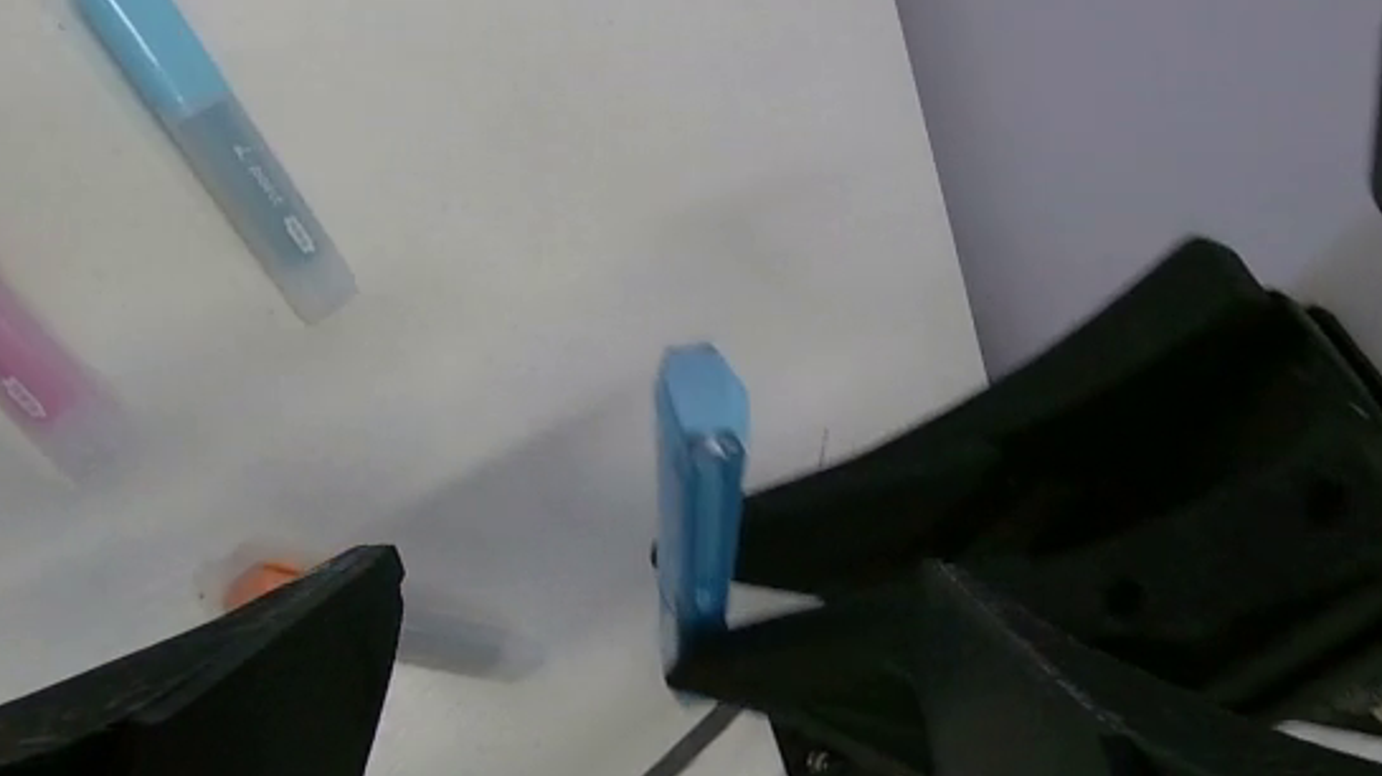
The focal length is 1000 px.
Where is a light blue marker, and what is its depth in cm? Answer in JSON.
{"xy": [122, 1], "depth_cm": 28.3}
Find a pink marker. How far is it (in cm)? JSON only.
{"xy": [44, 391], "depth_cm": 26.3}
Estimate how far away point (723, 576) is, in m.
0.178
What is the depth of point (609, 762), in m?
0.426
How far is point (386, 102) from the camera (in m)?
0.364
